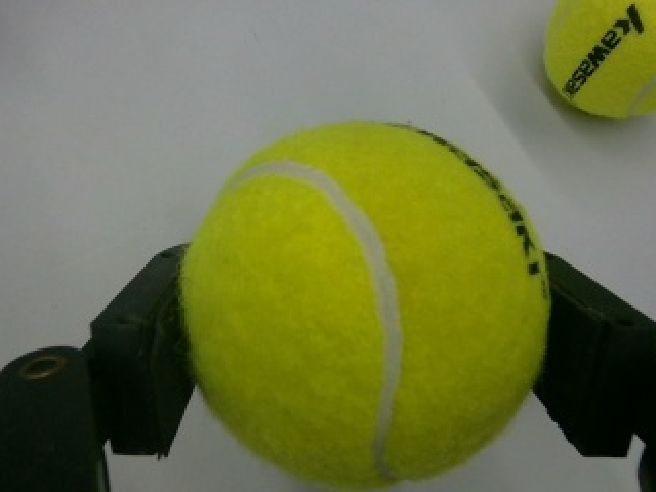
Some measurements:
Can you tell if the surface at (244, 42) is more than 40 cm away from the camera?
no
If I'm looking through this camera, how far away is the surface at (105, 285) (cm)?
16 cm
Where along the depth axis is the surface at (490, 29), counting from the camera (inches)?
9 in
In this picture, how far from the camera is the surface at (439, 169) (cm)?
7 cm
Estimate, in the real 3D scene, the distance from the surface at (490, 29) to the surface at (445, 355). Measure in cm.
21 cm
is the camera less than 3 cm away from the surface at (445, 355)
no
